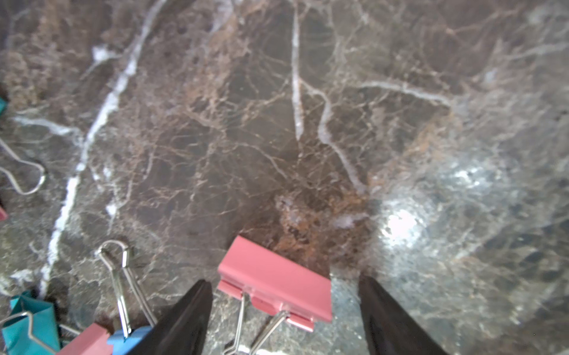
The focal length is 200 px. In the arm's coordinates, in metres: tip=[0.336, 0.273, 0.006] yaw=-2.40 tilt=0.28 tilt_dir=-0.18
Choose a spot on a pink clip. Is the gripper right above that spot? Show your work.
Pink clip: pixel (271, 266)
Going straight down, the gripper lands at: (283, 291)
Gap right in the picture ≈ -0.006 m
Gap up in the picture ≈ 0.012 m
Picture right, in the arm's axes = (cos(yaw), sin(yaw)) = (cos(-2.40), sin(-2.40)) = (-0.737, -0.675)
Picture up, in the arm's axes = (-sin(yaw), cos(yaw)) = (0.675, -0.737)
Move = gap right × picture right + gap up × picture up = -0.006 × (-0.737, -0.675) + 0.012 × (0.675, -0.737) = (0.013, -0.005) m
Target = tip + move = (0.336, 0.273) + (0.013, -0.005) = (0.349, 0.268) m
Length of the move = √(0.013² + (-0.005)²) = 0.014 m
Lined up (within 0.02 m)? 0.014 < 0.02, so yes
